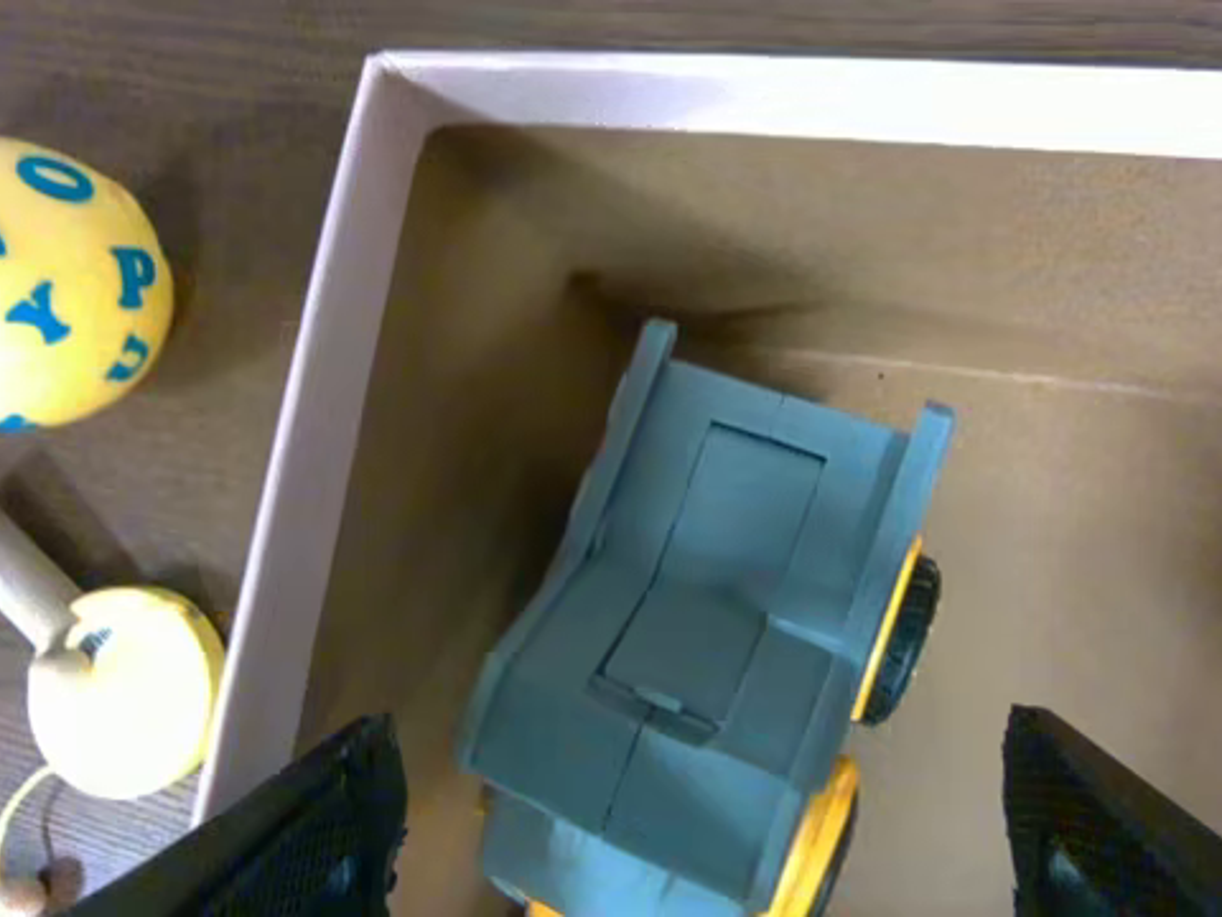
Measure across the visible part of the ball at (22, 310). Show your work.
Physical span ≈ 6.4 cm
Edges: (22, 143), (22, 429)
Apparent span = 429 − 143 = 286 px
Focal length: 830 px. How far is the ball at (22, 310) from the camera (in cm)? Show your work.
Distance = focal length × physical span ÷ apparent span = 830 × 6.4 ÷ 286 = 18.6 cm
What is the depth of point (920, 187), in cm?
10.5
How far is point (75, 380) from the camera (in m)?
0.188
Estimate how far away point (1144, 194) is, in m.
0.097
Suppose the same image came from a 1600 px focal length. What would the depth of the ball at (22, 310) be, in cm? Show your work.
Distance = focal length × physical span ÷ apparent span = 1600 × 6.4 ÷ 286 = 35.8 cm
